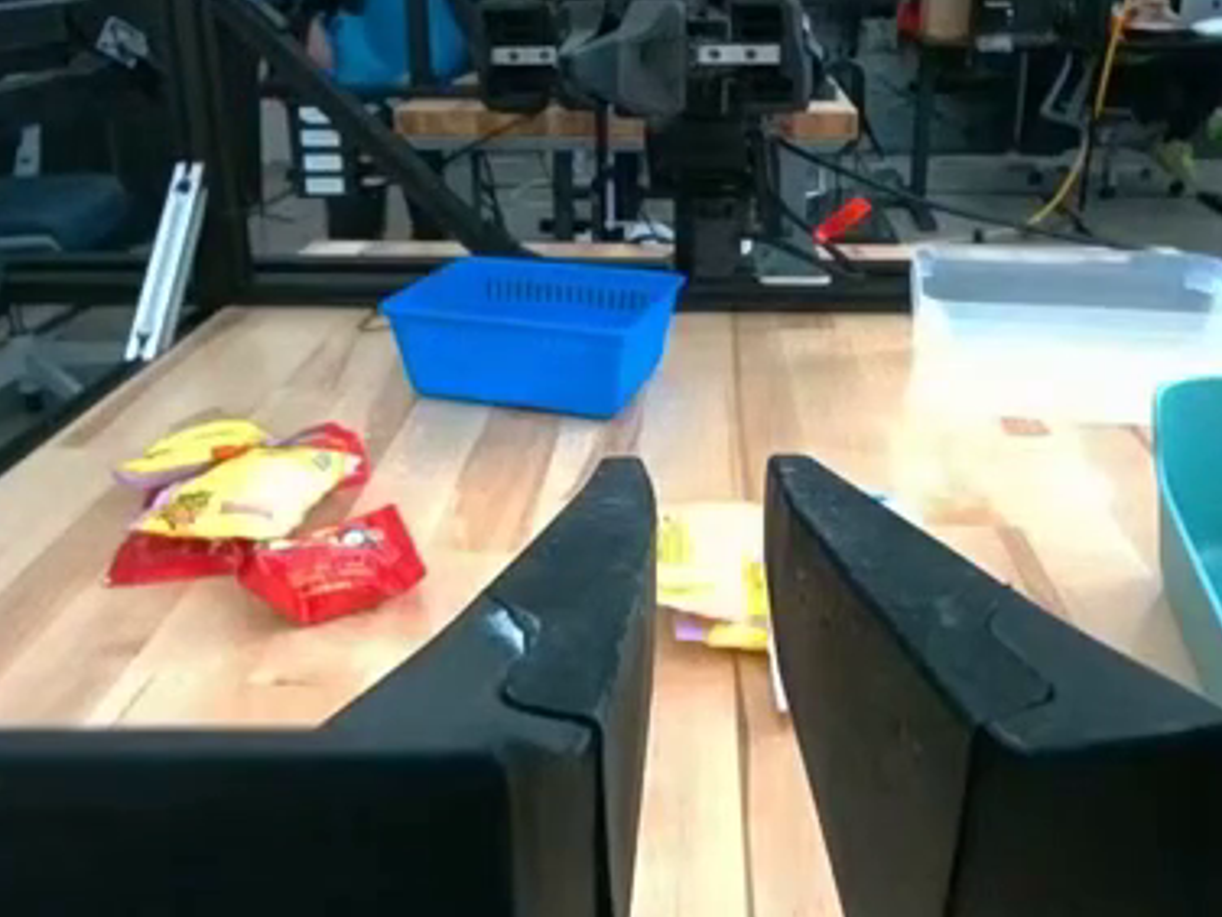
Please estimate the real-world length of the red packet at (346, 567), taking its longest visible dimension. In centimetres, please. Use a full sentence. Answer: At full length, the red packet at (346, 567) measures close to 6.5 cm.
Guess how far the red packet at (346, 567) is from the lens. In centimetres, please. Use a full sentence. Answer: The red packet at (346, 567) sits 42.3 cm from the camera.
